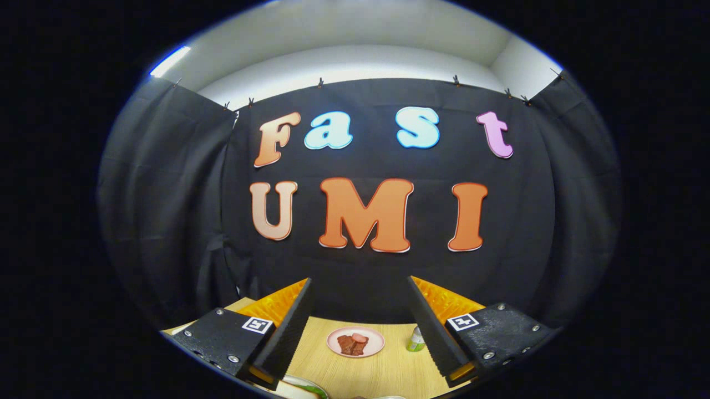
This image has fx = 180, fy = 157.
1. Which is the more distant of point (269,269) and point (511,184)?
(a) point (511,184)
(b) point (269,269)
b
2. At what distance from the camera does point (514,214) appear?
(a) 96.0 cm
(b) 58.9 cm
(c) 156.4 cm
b
3. Estimate the distance between the camera and point (413,162).
(a) 69.8 cm
(b) 135.7 cm
a
4. Is point (315,336) set back farther from the camera than point (455,285)?
(a) No
(b) Yes
a
5. What's the distance between point (514,214) and point (511,184)?
(a) 10.2 cm
(b) 23.2 cm
(c) 15.4 cm
(d) 6.8 cm
c
